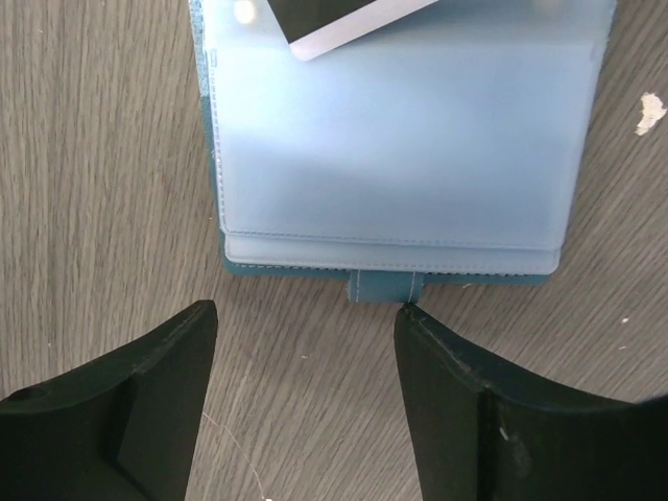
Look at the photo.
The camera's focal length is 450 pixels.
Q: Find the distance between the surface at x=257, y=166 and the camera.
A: ~117 millimetres
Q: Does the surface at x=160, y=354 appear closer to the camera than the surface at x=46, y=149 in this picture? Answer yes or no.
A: yes
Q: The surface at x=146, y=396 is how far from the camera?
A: ~86 millimetres
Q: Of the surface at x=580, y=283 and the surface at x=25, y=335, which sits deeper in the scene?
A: the surface at x=25, y=335
